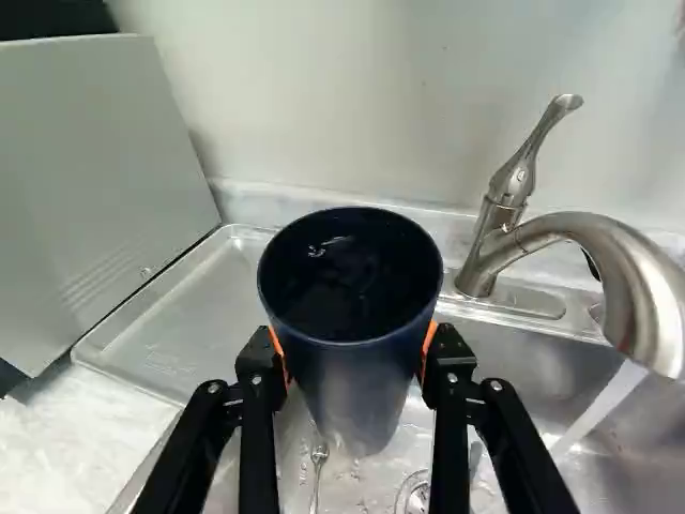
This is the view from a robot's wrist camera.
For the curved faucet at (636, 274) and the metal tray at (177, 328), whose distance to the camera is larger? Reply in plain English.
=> That would be the metal tray.
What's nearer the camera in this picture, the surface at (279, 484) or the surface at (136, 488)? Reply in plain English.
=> The surface at (136, 488) is the nearer one.
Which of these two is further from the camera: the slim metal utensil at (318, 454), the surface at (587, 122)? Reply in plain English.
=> I'd go with the slim metal utensil at (318, 454).
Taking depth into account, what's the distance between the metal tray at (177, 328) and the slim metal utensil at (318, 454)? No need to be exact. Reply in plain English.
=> Best guess: 0.29 m.
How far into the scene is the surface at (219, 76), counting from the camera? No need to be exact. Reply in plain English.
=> 0.41 m, roughly.
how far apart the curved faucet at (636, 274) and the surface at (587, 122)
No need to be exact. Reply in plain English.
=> ~0.29 m
